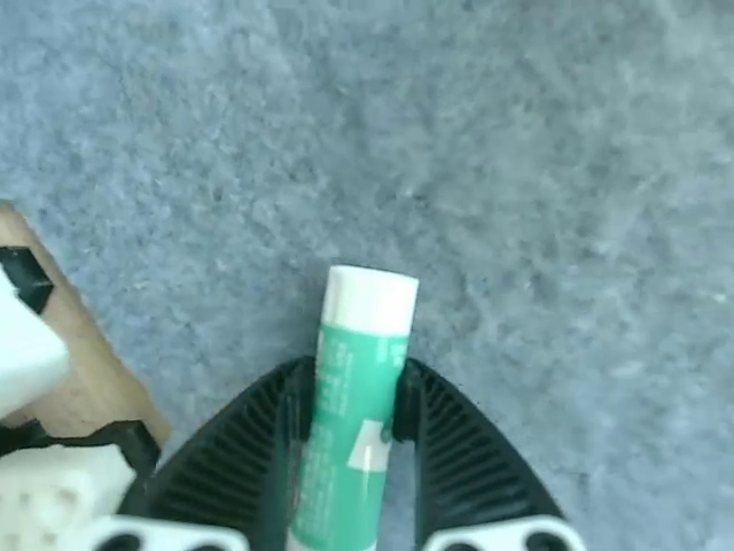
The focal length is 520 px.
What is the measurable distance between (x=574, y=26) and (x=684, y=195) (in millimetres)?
51

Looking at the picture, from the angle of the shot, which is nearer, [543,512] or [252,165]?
[543,512]

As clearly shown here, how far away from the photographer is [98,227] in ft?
0.55

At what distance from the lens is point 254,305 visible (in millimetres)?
160

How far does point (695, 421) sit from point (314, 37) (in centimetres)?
14.6

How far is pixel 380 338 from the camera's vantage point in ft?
0.38

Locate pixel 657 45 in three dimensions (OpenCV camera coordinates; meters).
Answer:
(0.069, -0.057, 0.129)

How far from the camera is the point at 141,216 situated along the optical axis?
16.5 centimetres

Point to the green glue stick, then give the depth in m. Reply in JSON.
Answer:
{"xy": [357, 346], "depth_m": 0.115}

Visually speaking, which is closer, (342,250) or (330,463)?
(330,463)

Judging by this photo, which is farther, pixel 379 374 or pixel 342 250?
pixel 342 250

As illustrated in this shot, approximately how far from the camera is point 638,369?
138 mm

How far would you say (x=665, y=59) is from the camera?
0.422ft

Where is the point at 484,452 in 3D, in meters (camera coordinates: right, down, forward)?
(0.019, 0.032, 0.093)

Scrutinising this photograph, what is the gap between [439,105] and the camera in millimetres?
139

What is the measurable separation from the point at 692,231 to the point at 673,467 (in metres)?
0.06

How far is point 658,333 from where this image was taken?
0.14m

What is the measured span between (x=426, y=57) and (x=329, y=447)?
0.10 metres
